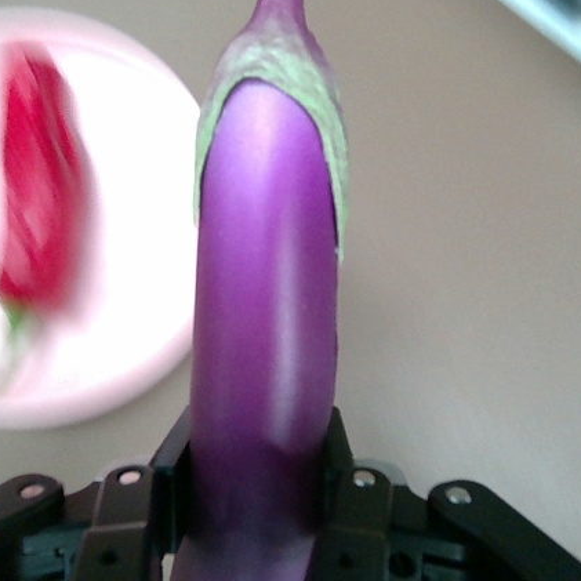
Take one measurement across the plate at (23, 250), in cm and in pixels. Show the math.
Real size ~ 22.7 cm
Edges: (23, 8), (23, 428)
Size in pixels = 428 - 8 = 420 px
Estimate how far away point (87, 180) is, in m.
0.273
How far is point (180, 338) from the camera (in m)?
0.270
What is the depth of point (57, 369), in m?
0.260
